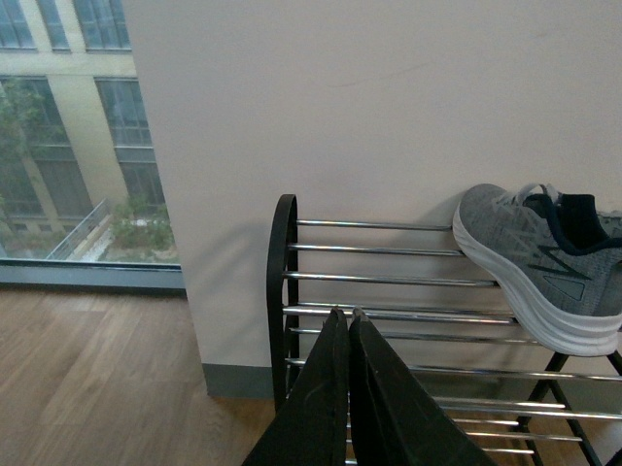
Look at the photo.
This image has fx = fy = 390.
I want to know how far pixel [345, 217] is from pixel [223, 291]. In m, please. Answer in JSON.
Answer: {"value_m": 0.253}
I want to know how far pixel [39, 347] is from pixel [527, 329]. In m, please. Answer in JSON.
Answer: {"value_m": 1.167}
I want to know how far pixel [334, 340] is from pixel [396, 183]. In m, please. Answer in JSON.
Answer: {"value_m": 0.464}
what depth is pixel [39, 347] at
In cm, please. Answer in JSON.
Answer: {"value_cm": 103.1}
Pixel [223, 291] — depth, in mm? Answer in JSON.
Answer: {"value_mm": 661}
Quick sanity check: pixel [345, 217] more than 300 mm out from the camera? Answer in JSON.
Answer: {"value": true}
